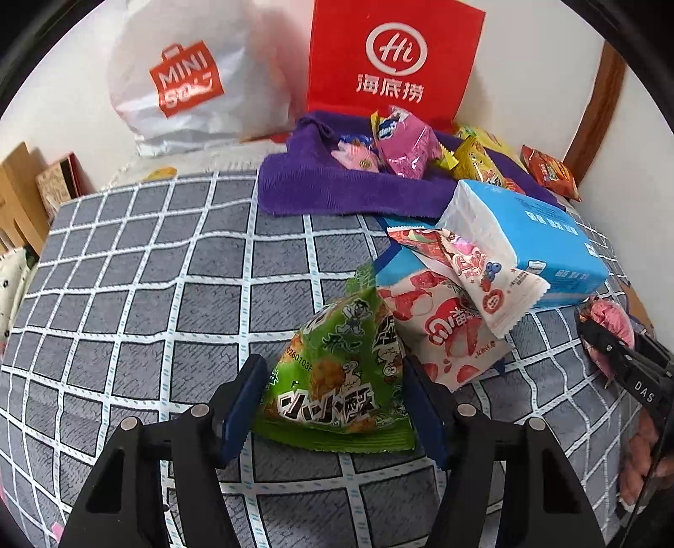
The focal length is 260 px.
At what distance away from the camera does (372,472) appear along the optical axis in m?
0.09

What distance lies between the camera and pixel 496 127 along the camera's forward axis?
1.273 feet

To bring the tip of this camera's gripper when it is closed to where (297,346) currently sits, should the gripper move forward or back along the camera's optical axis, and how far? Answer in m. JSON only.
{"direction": "back", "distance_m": 0.032}

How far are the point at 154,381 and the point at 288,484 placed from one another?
0.08m

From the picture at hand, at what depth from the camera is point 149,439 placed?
57mm

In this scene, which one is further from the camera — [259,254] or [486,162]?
[486,162]

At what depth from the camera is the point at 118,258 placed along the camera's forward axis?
0.15 meters

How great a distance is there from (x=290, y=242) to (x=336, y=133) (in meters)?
0.23

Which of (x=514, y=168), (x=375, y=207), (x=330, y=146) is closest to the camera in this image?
(x=375, y=207)

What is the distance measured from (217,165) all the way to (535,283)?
0.997 ft

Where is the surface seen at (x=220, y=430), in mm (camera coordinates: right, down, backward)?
(-34, 41, -65)

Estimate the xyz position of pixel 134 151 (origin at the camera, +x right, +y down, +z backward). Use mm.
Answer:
(-330, -236, -289)

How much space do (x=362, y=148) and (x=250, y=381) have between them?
0.23m

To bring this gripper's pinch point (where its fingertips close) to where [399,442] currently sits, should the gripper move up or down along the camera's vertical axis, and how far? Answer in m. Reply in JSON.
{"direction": "down", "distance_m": 0.031}

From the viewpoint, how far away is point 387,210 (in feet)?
0.62

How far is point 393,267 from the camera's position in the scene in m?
0.17

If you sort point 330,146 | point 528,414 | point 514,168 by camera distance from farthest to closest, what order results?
point 514,168 > point 330,146 > point 528,414

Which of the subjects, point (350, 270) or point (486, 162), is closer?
point (350, 270)

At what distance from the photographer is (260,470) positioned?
0.285 ft

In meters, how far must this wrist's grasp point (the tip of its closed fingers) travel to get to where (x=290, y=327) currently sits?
0.03

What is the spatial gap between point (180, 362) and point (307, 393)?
0.239 feet

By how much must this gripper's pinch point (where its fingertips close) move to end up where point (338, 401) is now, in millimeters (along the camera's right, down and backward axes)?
(3, 7, 37)

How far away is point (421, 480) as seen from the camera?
0.289ft

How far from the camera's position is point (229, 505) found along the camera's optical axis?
0.07 m

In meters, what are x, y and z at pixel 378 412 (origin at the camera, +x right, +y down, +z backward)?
(0.019, 0.049, -0.098)

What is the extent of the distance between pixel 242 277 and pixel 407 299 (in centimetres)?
9.9

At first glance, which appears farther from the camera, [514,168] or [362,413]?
[514,168]
